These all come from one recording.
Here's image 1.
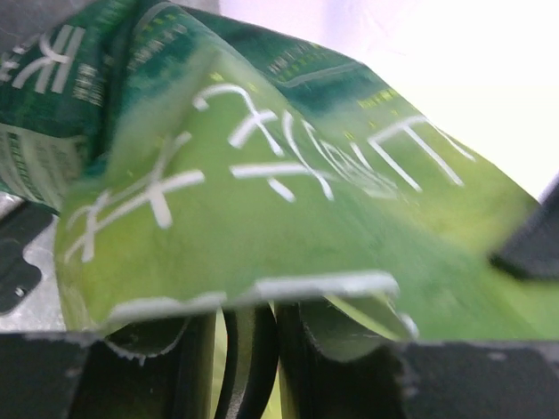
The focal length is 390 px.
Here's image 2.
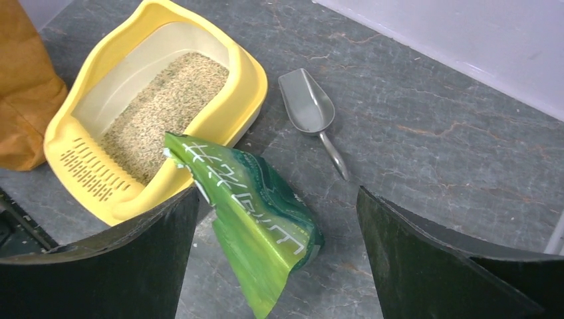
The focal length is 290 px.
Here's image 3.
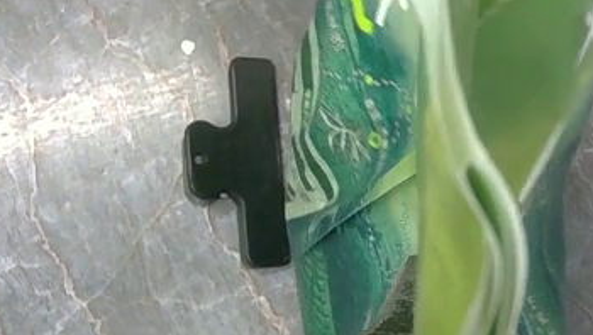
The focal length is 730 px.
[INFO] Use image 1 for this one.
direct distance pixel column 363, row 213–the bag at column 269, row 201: 2.9 centimeters
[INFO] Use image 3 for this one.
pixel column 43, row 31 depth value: 38.0 centimeters
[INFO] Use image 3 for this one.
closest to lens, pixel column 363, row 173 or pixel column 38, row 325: pixel column 363, row 173
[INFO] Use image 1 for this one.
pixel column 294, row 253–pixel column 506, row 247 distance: 8.9 centimeters
